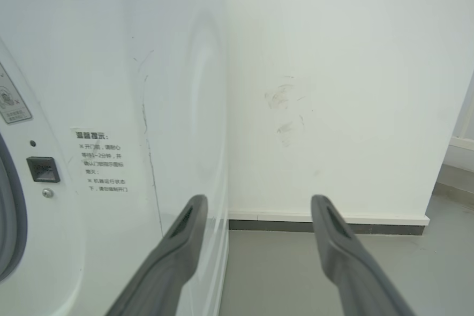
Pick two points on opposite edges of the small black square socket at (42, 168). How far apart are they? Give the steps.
Real size ≈ 2.3 cm
Edges: (39, 157), (47, 182)
Size in the image = √((47 − 39)² + (182 − 157)²) = 26 px
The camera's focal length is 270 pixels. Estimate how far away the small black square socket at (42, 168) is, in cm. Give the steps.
Distance = focal length × real size ÷ size in the image = 270 × 2.3 ÷ 26 = 23.9 cm
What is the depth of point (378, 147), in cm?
82.7
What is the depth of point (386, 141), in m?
0.819
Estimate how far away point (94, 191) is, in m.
0.205
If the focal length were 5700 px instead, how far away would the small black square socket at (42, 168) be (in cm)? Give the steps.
Distance = focal length × real size ÷ size in the image = 5700 × 2.3 ÷ 26 = 504.2 cm
